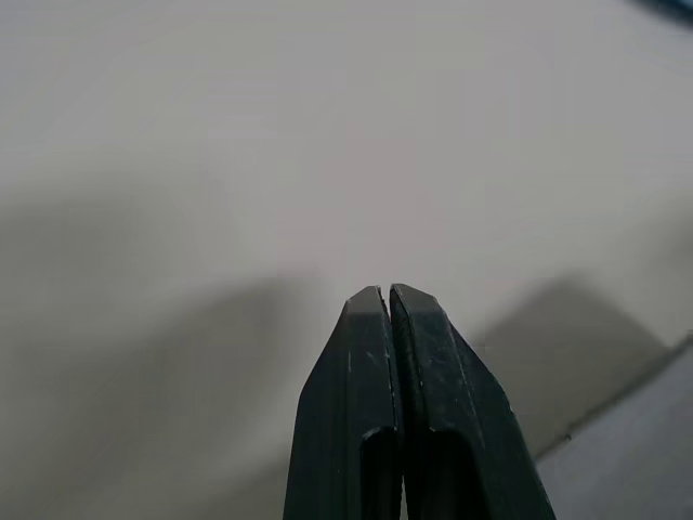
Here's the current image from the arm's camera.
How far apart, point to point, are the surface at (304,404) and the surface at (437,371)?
about 21mm
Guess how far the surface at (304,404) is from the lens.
about 64mm
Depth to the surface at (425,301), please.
about 81mm
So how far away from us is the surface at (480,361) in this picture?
about 69mm
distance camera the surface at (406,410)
about 64mm
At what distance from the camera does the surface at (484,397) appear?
about 63mm
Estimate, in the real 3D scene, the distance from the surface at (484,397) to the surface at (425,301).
about 22mm
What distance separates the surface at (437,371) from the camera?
about 65mm
